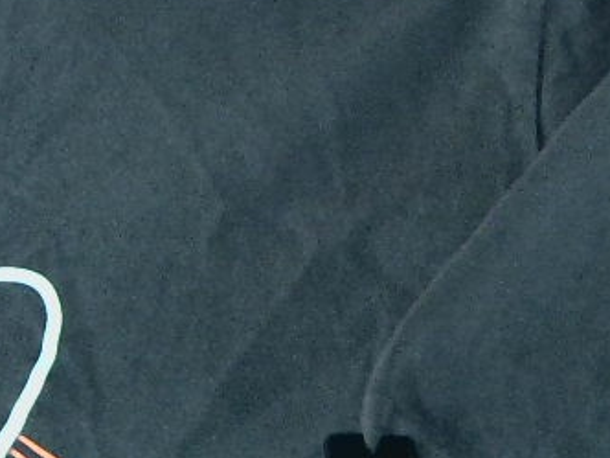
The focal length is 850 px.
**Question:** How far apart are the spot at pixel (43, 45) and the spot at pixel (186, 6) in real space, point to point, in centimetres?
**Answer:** 3.7 centimetres.

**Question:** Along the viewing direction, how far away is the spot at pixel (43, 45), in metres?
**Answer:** 0.208 metres.

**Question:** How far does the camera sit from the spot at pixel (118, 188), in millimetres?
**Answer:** 205 millimetres.

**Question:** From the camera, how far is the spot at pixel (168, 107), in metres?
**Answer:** 0.205 metres.

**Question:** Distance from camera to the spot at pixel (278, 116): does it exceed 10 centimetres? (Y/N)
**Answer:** Y.

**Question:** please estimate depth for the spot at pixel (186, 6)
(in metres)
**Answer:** 0.206 metres.

